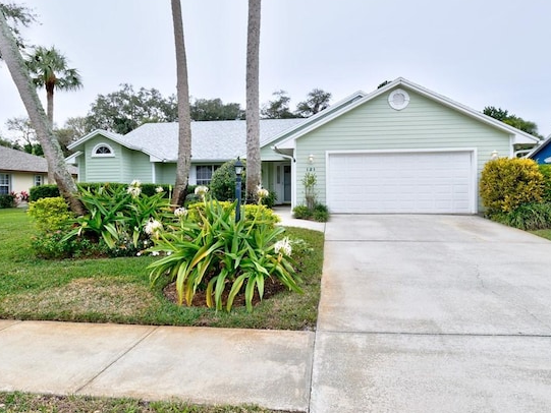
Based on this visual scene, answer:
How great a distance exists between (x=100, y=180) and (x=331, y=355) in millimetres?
17161

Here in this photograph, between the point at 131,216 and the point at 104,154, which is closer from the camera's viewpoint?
the point at 131,216

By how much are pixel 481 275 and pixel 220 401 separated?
171 inches

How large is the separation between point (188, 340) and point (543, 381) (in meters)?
2.78

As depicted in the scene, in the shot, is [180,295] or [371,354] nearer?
[371,354]

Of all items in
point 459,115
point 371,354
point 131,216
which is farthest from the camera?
point 459,115

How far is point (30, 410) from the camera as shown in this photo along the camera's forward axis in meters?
2.17

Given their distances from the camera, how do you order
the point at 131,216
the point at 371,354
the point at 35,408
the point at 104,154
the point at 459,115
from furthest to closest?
the point at 104,154, the point at 459,115, the point at 131,216, the point at 371,354, the point at 35,408

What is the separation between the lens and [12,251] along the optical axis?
6359mm

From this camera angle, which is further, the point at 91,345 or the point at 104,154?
the point at 104,154

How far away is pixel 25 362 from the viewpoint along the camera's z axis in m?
2.78

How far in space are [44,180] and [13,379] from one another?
27128mm

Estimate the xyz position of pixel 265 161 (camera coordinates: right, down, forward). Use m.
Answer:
(-0.50, -2.25, 16.88)

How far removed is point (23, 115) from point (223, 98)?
25059 mm

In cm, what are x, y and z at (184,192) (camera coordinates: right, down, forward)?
(-228, -35, 863)

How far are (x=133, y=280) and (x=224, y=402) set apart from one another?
293cm

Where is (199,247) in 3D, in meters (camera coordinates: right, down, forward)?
(-0.90, 0.49, 4.04)

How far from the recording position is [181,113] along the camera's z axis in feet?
29.4

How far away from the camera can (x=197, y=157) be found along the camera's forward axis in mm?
17314

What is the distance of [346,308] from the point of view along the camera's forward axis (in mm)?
3830

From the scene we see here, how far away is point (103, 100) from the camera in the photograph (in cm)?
3649

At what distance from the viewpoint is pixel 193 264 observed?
3.91 metres

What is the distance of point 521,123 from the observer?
31.3m
